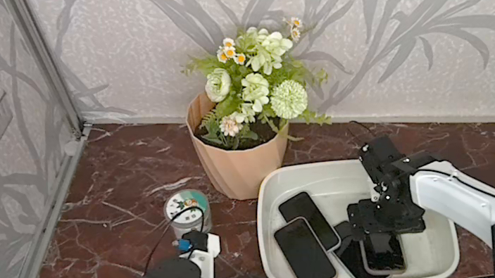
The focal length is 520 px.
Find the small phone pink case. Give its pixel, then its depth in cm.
(391, 265), 94.9 cm
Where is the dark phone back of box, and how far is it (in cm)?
(301, 205), 107.4 cm
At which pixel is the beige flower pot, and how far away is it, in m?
(247, 172), 0.988 m
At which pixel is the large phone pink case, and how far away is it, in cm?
(309, 263), 96.6 cm
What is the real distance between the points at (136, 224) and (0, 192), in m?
0.256
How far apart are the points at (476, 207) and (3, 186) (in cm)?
86.5
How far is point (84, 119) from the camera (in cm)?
125.5
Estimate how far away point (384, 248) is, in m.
1.075
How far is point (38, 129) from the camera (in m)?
1.119
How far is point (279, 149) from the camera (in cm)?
98.7
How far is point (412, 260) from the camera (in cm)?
99.0
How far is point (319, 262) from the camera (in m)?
0.973
